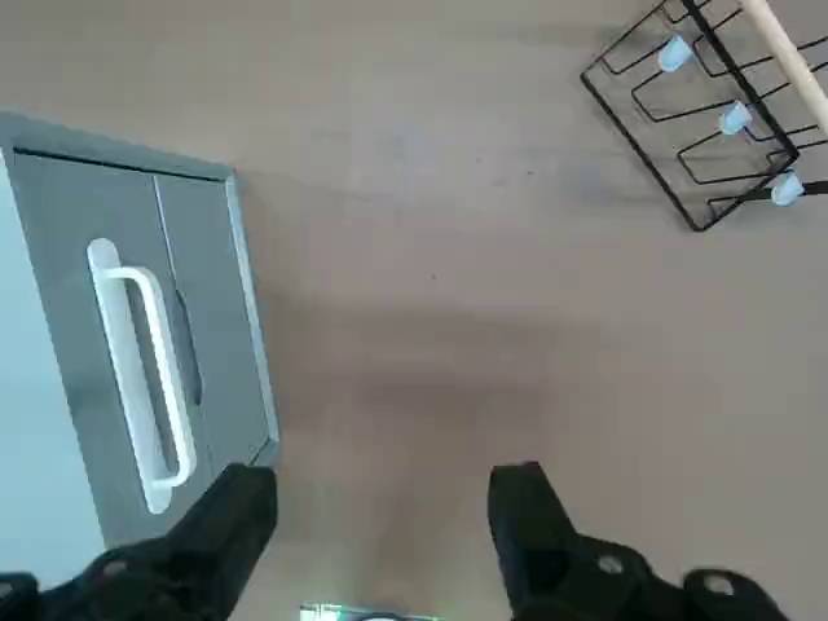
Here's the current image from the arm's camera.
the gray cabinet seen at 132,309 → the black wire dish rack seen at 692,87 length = 601 millimeters.
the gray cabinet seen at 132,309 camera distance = 366 millimeters.
